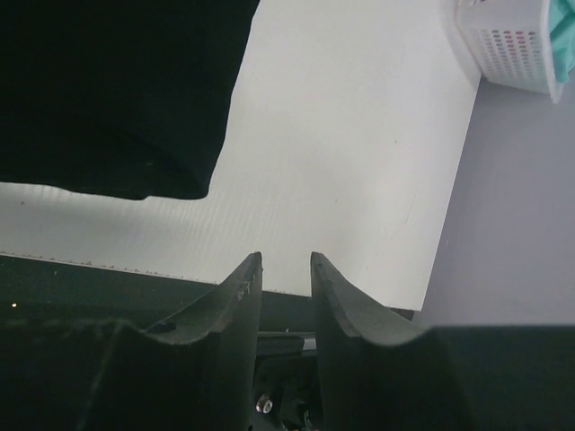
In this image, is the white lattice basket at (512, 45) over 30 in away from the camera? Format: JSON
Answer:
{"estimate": false}
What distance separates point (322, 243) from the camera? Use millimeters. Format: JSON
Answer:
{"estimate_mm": 340}
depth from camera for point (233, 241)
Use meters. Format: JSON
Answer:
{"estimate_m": 0.251}
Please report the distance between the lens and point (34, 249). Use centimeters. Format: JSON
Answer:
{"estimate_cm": 16.1}
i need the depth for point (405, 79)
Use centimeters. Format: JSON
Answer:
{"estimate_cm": 42.2}
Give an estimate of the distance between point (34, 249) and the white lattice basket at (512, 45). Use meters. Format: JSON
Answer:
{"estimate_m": 0.520}
